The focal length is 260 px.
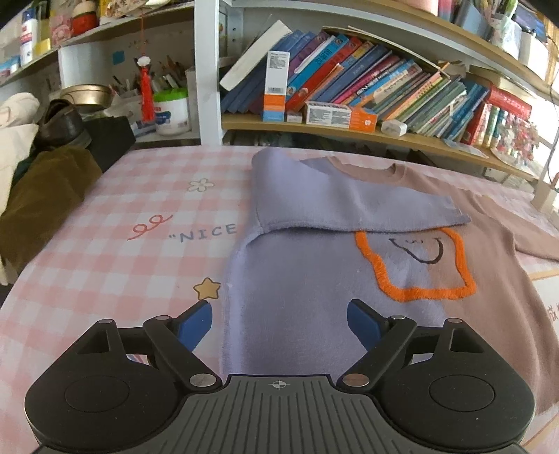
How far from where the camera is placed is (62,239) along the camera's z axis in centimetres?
25.7

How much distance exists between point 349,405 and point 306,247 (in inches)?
8.21

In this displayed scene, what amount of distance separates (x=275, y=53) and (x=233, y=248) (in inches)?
14.37

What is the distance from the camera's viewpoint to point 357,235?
276 millimetres

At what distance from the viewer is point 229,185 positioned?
0.356 m

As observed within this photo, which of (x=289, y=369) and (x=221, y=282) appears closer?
(x=289, y=369)

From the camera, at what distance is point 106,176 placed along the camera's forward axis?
381 millimetres

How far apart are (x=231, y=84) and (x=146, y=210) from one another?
255 mm

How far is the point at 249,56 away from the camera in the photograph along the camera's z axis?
0.362m

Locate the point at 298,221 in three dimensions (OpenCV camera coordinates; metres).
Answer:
(0.019, -0.021, 0.271)

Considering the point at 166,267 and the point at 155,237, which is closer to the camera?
the point at 166,267

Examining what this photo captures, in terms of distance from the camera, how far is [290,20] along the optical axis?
1.631 ft

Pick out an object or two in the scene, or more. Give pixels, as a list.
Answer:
- brown garment (38, 195)

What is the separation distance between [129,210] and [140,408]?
322 mm

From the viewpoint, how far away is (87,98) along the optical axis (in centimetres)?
38.9

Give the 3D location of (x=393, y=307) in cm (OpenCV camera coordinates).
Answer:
(9.7, 5.7, 20.4)

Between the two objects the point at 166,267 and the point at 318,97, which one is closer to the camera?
the point at 166,267

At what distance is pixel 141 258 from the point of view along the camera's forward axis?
0.245m
